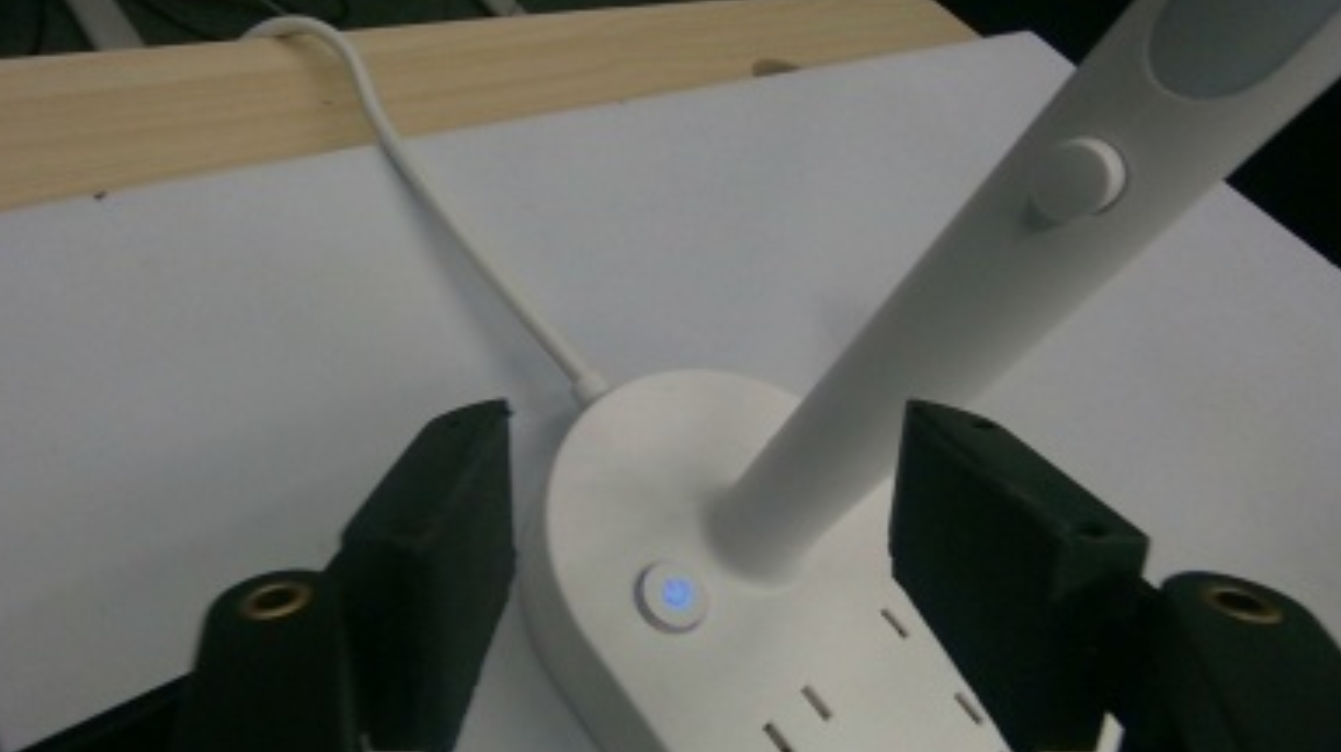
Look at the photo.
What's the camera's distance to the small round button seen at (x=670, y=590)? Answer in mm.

Depth: 163 mm.

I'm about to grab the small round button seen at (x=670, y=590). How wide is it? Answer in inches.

Just about 0.7 in.

